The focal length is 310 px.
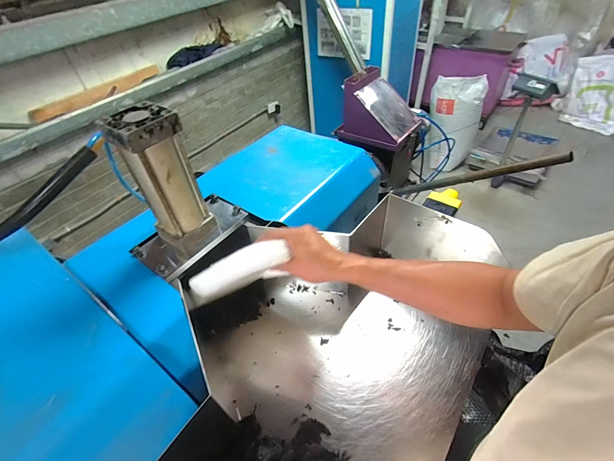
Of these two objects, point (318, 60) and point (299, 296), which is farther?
point (318, 60)

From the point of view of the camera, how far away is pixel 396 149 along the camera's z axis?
3.996 ft

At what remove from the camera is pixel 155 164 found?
1.674ft

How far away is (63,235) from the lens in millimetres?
1691

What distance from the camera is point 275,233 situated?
1.686 ft

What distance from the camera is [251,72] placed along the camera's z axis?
7.707 ft

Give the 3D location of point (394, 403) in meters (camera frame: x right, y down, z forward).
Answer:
(0.175, 0.346, 0.615)

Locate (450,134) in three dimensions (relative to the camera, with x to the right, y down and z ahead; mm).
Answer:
(1164, -775, 2493)

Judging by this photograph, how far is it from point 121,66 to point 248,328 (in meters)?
1.825

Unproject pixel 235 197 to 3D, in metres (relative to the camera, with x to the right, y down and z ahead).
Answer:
(-0.171, -0.078, 0.734)

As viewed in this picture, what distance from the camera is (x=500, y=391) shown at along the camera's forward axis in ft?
3.790

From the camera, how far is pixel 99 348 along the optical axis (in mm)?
476

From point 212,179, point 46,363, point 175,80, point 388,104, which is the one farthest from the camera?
point 175,80

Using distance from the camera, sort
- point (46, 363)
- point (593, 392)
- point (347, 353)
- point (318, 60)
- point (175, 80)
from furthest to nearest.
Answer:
point (318, 60) > point (175, 80) > point (347, 353) > point (46, 363) > point (593, 392)

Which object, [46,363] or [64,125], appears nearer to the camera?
[46,363]

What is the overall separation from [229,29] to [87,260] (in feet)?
7.062

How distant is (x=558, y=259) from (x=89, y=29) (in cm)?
193.1

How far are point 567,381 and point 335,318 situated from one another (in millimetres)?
552

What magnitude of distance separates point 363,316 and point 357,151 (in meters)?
0.451

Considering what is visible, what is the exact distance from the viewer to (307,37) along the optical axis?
240.1cm

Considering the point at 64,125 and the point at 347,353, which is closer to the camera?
the point at 347,353

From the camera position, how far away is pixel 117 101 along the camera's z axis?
1.592 m

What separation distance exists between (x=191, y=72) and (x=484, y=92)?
207.7cm
